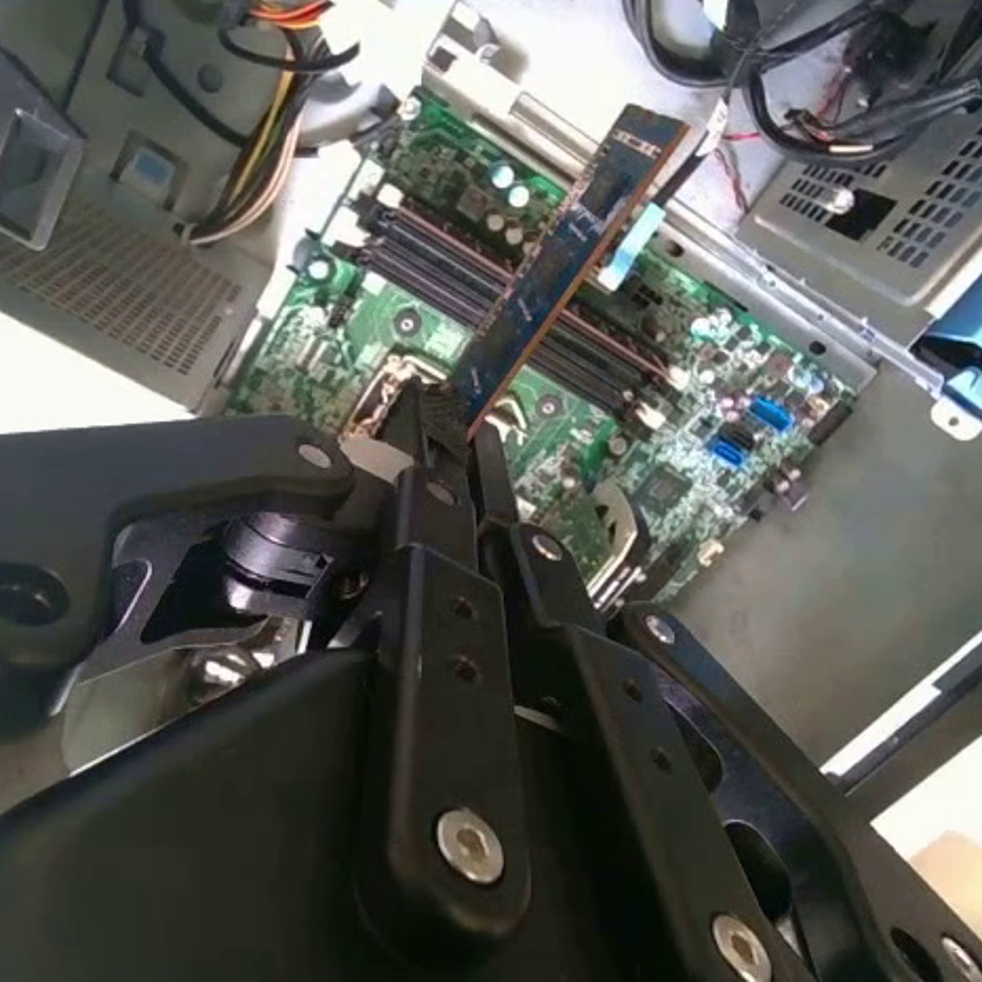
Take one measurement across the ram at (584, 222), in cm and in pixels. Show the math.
True span ≈ 6.0 cm
Edges: (457, 393), (665, 115)
Apparent span = √((665 - 457)² + (393 - 115)²) = 347 px
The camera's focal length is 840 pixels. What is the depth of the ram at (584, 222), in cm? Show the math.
Depth = focal length × true span / apparent span = 840 × 6.0 / 347 = 14.5 cm
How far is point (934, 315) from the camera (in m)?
0.22
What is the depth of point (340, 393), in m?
0.37
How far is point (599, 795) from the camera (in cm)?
7.9
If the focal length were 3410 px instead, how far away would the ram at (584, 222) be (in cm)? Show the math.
Depth = focal length × true span / apparent span = 3410 × 6.0 / 347 = 59.0 cm
